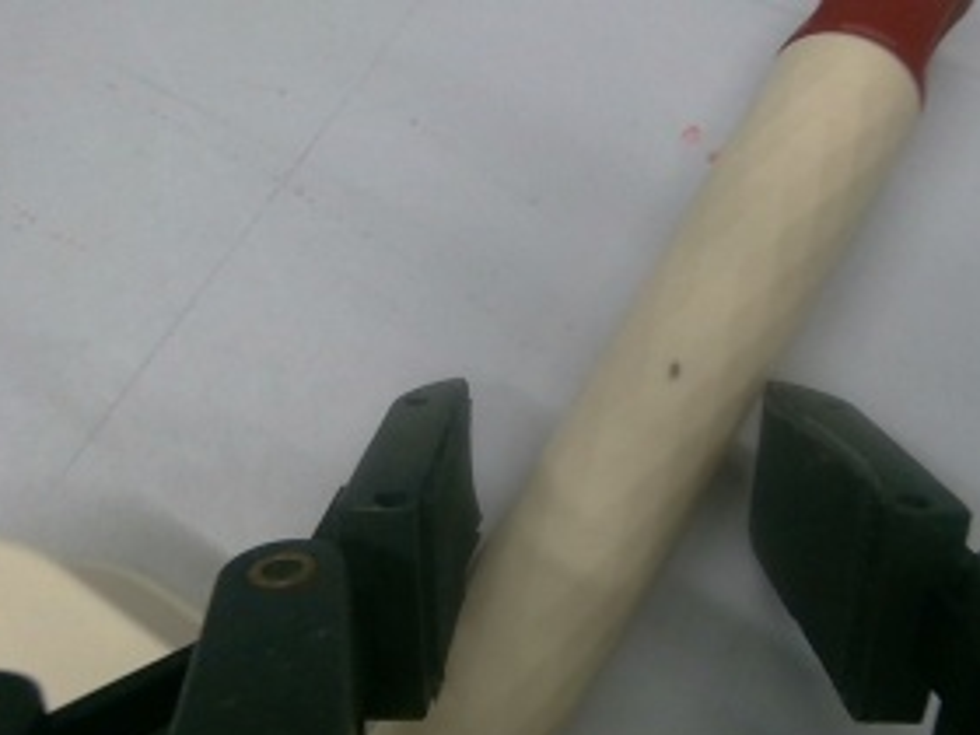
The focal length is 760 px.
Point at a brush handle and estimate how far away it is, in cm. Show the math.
Pixel: (589, 530)
Edges: (576, 408), (703, 481)
Span in the image = sqrt((703 - 576)^2 + (481 - 408)^2) = 146 px
Real span: about 2.1 cm
Distance from the camera = focal length * real span / span in the image = 760 * 2.1 / 146 = 10.9 cm
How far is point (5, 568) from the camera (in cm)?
9.6
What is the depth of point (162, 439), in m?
0.123
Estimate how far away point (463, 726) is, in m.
0.088
